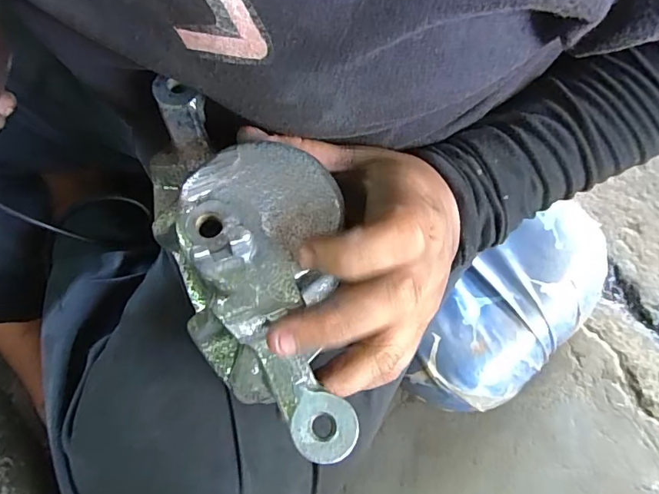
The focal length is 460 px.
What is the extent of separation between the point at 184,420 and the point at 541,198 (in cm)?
22.1

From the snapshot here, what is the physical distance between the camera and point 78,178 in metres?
0.455

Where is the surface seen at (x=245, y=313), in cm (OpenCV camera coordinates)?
(-3.0, 2.3, 16.2)

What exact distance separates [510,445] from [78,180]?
50.7cm

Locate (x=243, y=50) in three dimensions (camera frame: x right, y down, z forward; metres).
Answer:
(-0.029, -0.065, 0.150)

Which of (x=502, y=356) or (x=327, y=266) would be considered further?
(x=502, y=356)

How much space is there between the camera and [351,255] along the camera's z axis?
0.153 meters

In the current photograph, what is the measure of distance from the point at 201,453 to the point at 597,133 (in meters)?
0.258

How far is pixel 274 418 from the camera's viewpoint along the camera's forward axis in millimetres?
259

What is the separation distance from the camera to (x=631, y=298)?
0.532m

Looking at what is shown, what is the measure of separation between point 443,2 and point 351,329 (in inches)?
3.95

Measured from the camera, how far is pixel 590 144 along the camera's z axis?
23.8cm

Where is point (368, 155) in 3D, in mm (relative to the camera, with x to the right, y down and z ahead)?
(18, -43, 220)

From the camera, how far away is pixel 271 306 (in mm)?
163

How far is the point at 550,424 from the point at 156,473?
0.399 metres

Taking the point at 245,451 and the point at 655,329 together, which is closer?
the point at 245,451

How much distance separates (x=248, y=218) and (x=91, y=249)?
24.8cm

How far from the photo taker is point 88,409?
26.3cm

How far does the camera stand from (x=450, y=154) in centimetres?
23.8

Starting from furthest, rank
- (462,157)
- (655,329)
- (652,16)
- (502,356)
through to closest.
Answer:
(655,329) → (502,356) → (462,157) → (652,16)

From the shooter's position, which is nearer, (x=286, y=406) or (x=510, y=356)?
(x=286, y=406)

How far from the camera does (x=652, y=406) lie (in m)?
0.496

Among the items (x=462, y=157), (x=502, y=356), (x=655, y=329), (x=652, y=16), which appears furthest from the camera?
(x=655, y=329)
